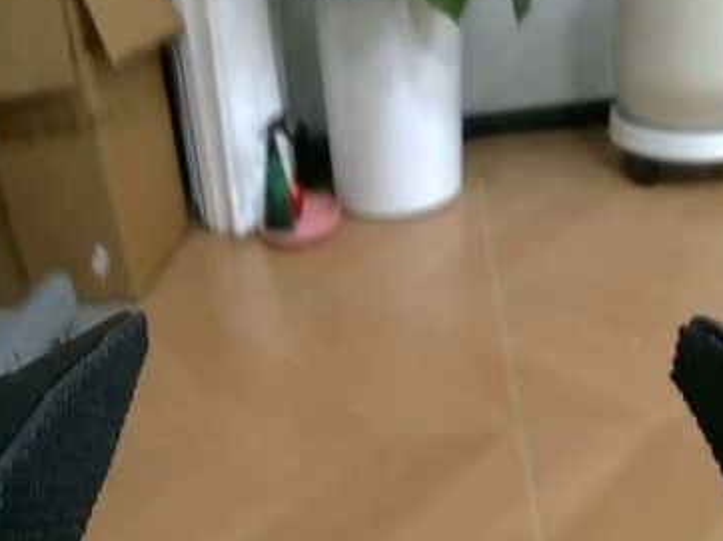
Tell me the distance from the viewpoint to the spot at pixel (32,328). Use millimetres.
1244mm
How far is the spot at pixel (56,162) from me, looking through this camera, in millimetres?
1381mm
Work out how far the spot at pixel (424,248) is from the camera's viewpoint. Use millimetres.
1504mm
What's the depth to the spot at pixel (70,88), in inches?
51.6in
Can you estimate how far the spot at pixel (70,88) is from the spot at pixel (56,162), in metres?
0.139m
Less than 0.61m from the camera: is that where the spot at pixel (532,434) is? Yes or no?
no
